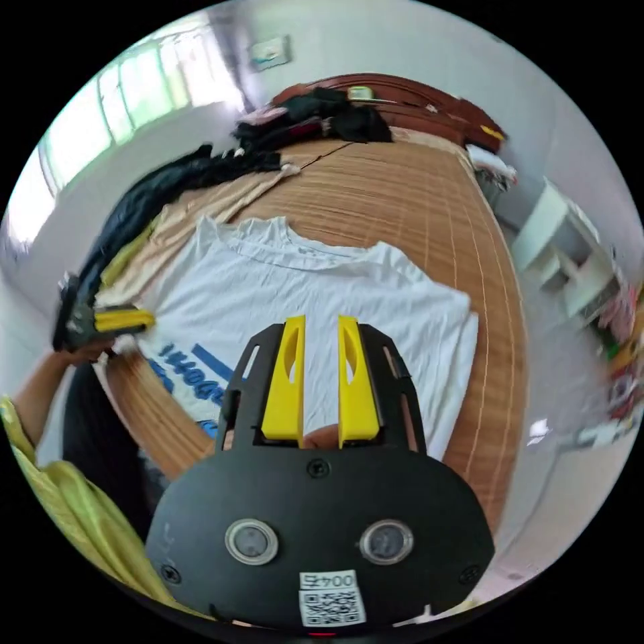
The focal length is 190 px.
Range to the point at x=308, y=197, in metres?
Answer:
0.601 m.
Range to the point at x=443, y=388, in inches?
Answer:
11.5 in.
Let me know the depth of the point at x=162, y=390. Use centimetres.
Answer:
28.5 cm.
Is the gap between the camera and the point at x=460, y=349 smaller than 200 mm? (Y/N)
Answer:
N.
